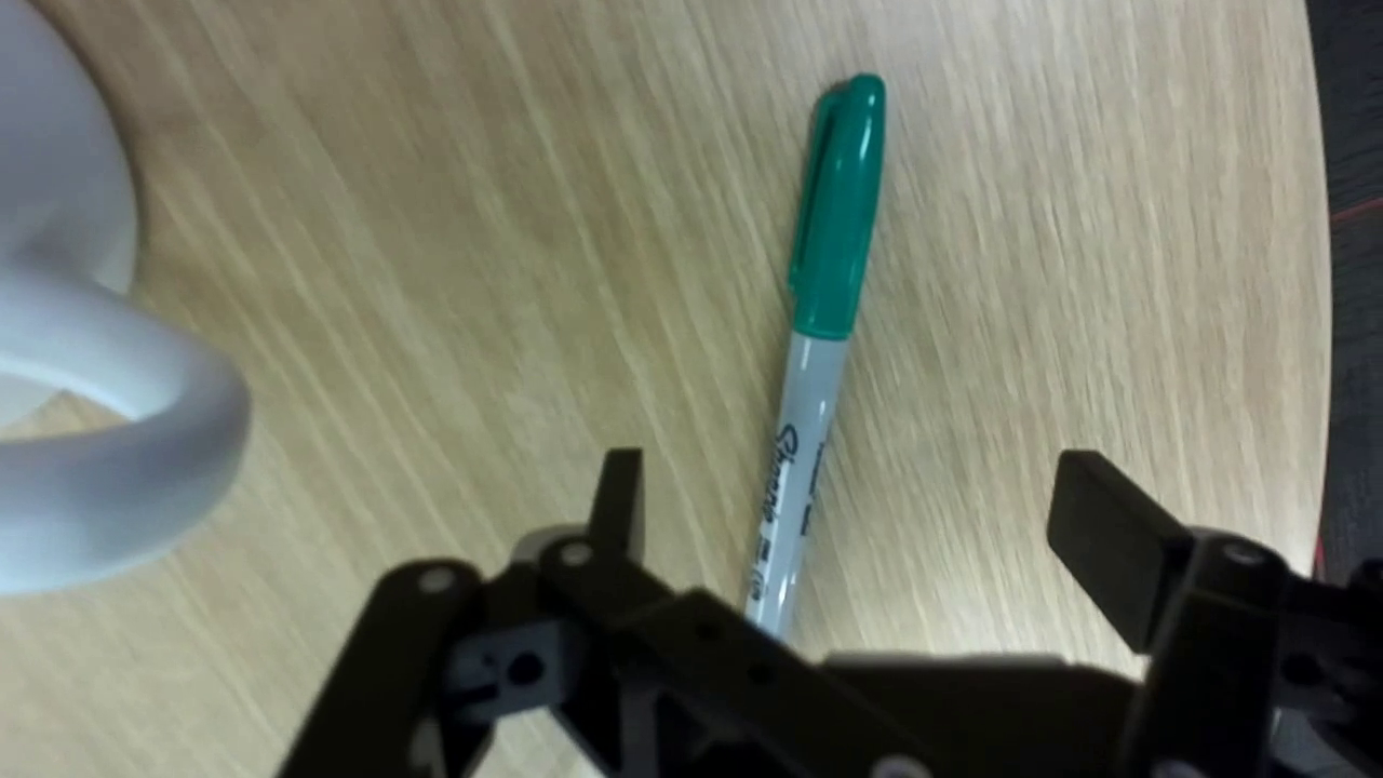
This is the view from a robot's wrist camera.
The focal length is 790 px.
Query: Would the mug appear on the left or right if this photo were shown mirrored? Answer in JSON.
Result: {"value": "right"}
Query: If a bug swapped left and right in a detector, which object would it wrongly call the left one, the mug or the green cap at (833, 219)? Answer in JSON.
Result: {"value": "the green cap"}
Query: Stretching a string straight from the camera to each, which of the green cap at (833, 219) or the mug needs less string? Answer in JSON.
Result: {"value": "the mug"}
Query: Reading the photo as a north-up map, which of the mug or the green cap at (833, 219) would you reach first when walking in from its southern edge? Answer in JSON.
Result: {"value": "the mug"}
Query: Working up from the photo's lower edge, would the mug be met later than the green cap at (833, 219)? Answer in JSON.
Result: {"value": "no"}
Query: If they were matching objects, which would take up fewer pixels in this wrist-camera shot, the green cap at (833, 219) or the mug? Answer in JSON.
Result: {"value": "the green cap"}
